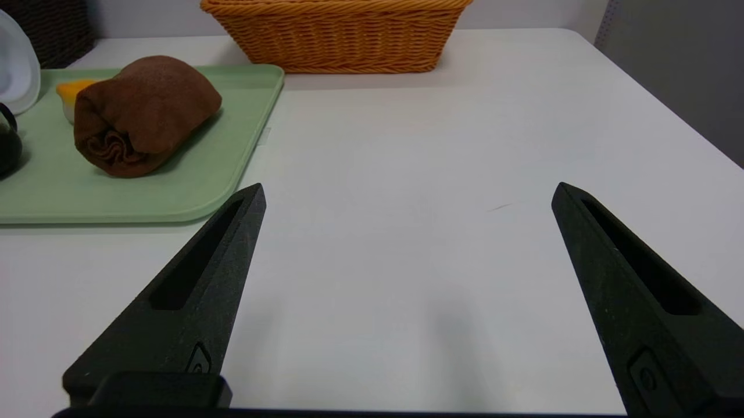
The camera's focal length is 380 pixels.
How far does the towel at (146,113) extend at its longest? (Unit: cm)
11.3
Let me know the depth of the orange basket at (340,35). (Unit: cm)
40.7
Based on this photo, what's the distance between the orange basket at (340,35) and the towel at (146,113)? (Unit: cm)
22.1
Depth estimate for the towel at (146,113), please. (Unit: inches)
10.7
